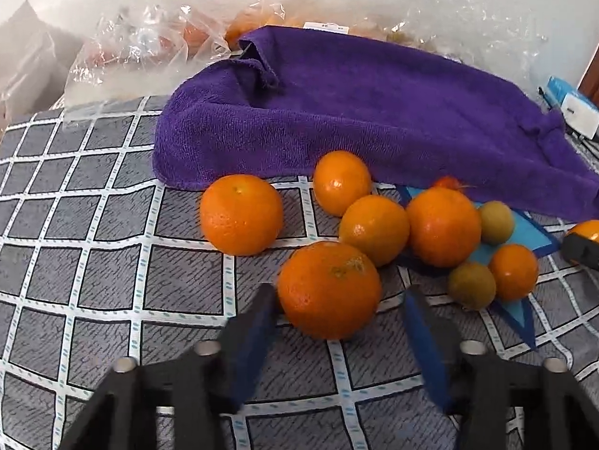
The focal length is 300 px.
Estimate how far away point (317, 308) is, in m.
0.10
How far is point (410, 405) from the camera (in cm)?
9.9
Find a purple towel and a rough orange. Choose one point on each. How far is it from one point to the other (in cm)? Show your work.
Purple towel: pixel (300, 95), depth ≈ 23.1 cm
Rough orange: pixel (329, 286), depth ≈ 10.3 cm
Gap in the image plane ≈ 12.8 cm
Depth gap = 23.1 − 10.3 = 12.8 cm
Total distance = √(gap in the image plane² + depth gap²) = √(12.8² + 12.8²) = 18.1 cm
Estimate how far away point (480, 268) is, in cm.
13.3
